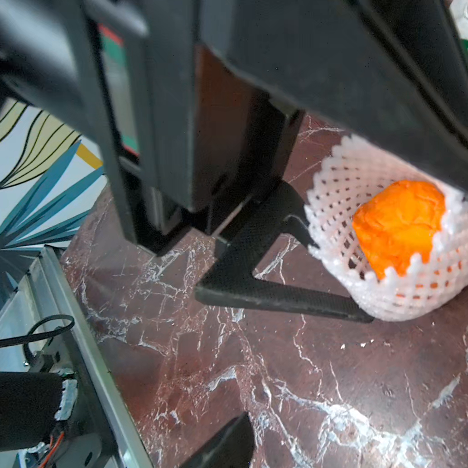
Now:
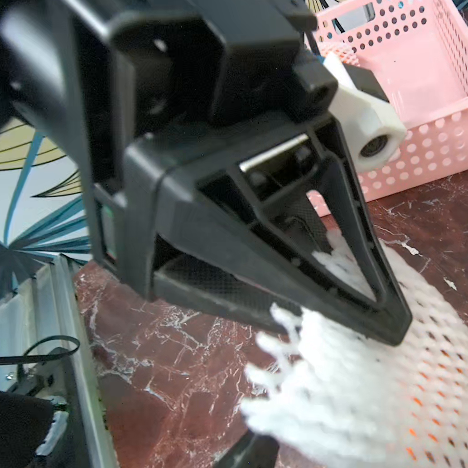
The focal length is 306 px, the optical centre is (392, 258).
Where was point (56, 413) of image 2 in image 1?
[65, 382]
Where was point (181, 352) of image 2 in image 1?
[163, 301]
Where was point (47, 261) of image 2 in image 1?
[35, 254]
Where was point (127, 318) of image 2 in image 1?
[112, 284]
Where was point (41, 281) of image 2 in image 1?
[35, 273]
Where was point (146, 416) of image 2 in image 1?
[144, 367]
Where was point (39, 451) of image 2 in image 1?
[57, 417]
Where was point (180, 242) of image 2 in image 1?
moved
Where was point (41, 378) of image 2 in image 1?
[49, 357]
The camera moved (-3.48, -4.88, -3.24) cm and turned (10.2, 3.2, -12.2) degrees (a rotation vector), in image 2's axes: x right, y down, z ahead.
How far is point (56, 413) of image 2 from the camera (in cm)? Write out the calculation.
Match in image 1: (65, 382)
Lens distortion: small, but non-square pixels can throw off triangulation
Depth by eye ≈ 29.3 cm
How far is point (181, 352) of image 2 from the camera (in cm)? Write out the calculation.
Match in image 1: (163, 301)
Lens distortion: small, but non-square pixels can throw off triangulation
Depth by eye ≈ 31.4 cm
